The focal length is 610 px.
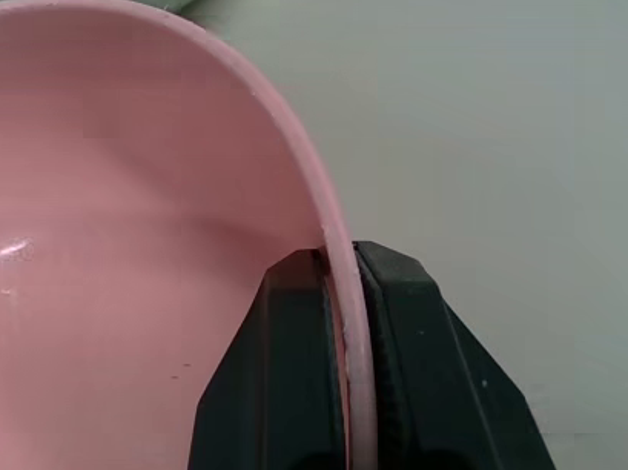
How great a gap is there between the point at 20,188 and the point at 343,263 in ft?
0.311

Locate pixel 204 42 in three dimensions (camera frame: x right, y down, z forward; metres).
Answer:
(-0.015, -0.027, 0.084)

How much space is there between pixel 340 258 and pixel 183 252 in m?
0.062

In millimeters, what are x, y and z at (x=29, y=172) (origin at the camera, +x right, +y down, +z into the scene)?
(-65, -14, 134)

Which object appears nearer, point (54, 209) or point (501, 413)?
point (501, 413)

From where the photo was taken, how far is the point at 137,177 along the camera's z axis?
0.129 meters

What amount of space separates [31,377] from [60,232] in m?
0.033

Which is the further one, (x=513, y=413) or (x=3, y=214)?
(x=3, y=214)

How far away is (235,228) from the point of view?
123mm

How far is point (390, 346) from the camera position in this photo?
0.222ft

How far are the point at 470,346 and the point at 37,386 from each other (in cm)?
10.3

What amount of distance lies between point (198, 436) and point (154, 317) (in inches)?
2.83

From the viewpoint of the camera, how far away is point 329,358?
0.216 ft

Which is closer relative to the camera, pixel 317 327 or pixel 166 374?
pixel 317 327

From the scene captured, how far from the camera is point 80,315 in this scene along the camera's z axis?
13.4 cm

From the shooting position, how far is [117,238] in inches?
5.32

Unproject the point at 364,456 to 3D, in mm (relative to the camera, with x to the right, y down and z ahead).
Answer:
(6, 24, 68)

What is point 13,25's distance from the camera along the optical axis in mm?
101

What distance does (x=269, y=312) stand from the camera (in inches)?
2.79

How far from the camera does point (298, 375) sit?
0.210 ft
